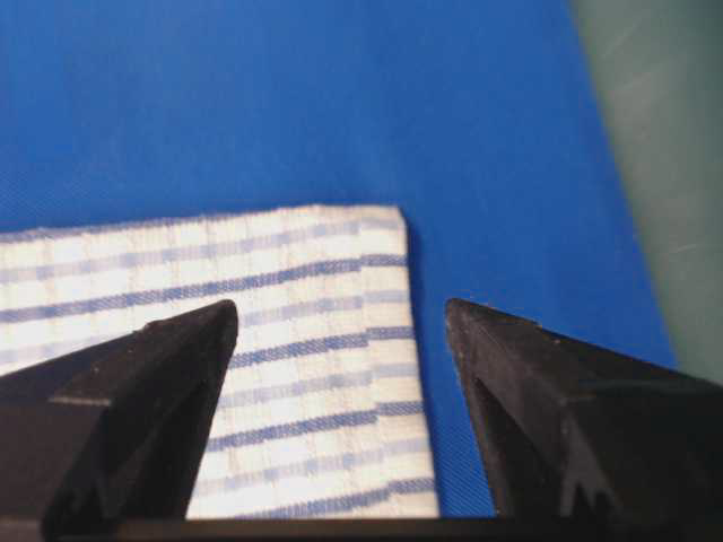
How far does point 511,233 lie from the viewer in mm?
282

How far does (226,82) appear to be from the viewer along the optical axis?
0.28 m

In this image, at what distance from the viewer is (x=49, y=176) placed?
0.832 feet

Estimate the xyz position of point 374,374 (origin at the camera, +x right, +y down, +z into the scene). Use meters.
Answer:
(0.006, 0.032, 0.255)

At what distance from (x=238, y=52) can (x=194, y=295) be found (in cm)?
9.7

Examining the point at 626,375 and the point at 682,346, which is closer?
the point at 626,375

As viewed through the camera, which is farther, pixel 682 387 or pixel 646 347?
pixel 646 347

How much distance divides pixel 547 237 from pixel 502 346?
0.577 feet

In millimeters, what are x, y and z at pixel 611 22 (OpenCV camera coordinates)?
(107, -110, 309)

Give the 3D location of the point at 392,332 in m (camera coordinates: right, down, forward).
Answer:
(0.013, 0.018, 0.259)

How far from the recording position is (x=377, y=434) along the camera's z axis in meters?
0.25

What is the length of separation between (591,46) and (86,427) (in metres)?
0.29

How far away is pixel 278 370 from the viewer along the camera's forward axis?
250mm

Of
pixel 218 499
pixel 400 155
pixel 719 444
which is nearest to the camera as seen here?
pixel 719 444

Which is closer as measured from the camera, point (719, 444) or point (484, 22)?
point (719, 444)

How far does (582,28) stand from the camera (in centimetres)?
31.2

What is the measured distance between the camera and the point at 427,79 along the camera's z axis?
0.958 feet

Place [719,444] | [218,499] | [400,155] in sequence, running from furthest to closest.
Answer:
1. [400,155]
2. [218,499]
3. [719,444]

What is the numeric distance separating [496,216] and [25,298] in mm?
170

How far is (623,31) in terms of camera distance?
308mm

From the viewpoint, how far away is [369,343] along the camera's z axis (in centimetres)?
25.7

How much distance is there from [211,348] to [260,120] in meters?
0.15

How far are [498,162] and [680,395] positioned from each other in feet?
0.68
